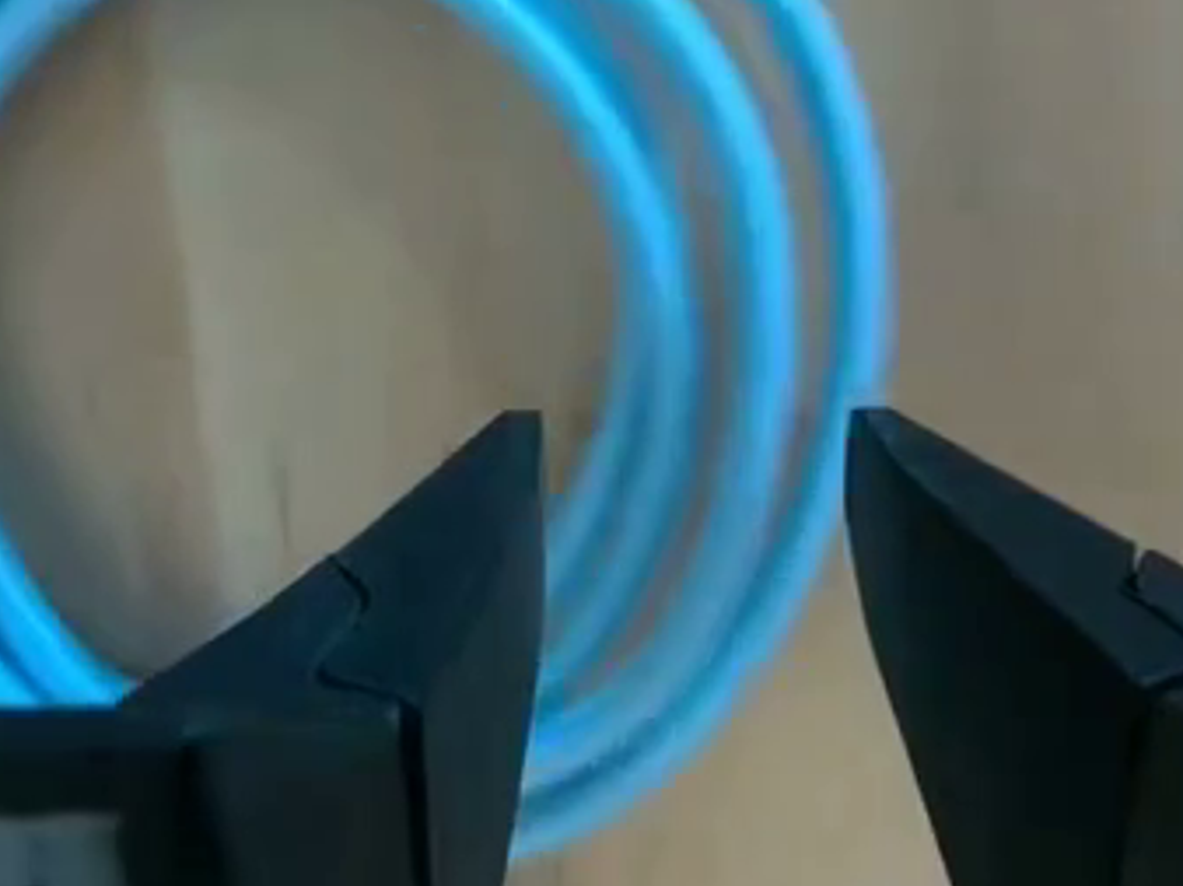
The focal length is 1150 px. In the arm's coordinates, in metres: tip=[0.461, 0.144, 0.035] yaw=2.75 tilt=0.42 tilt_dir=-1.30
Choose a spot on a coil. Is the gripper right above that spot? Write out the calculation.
Coil: pixel (852, 166)
Going straight down, the gripper lands at: (769, 419)
Offset right in the picture ≈ 0.010 m
Offset up in the picture ≈ 0.031 m
Picture right, in the arm's axes = (cos(yaw), sin(yaw)) = (cos(2.75), sin(2.75)) = (-0.924, 0.382)
Picture up, in the arm's axes = (-sin(yaw), cos(yaw)) = (-0.382, -0.924)
Move = offset right · picture right + offset up · picture up = 0.010 · (-0.924, 0.382) + 0.031 · (-0.382, -0.924) = (-0.021, -0.025) m
New position = tip + move = (0.461, 0.144) + (-0.021, -0.025) = (0.440, 0.119) m
Length of the move = √((-0.021)² + (-0.025)²) = 0.033 m
Lined up (within 0.02 m)? 0.033 ≥ 0.02, so no
